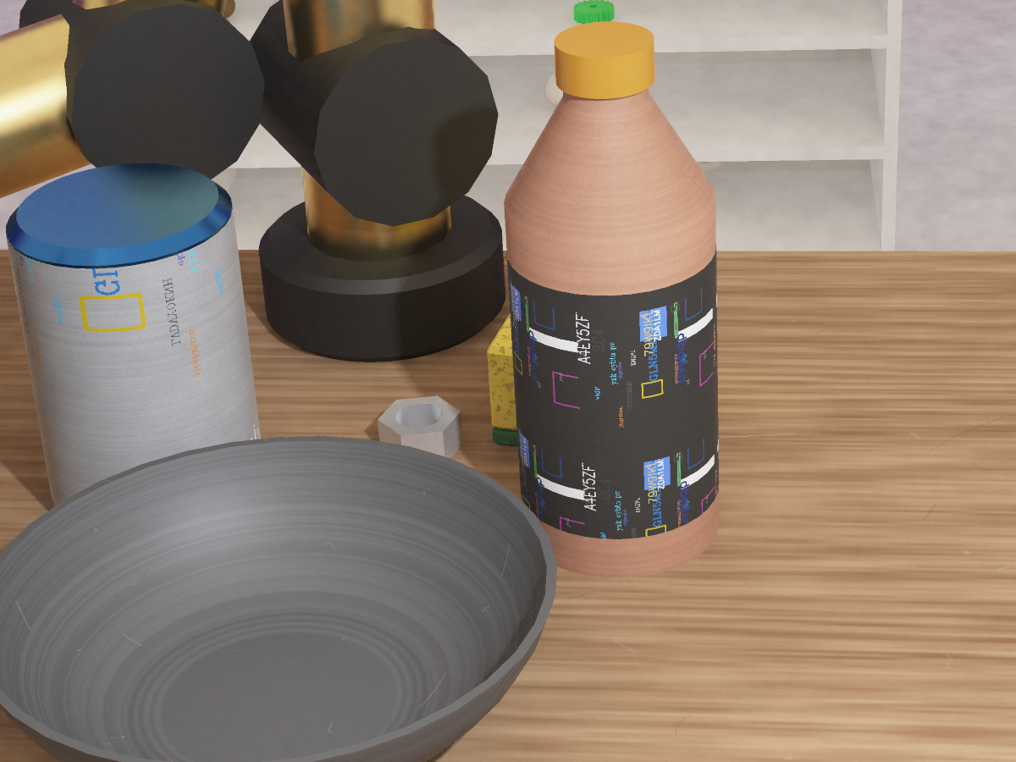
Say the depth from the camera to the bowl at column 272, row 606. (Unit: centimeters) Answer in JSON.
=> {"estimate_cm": 75}
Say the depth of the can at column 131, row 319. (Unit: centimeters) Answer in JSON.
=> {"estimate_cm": 75}
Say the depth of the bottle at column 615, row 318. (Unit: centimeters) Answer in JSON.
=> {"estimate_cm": 71}
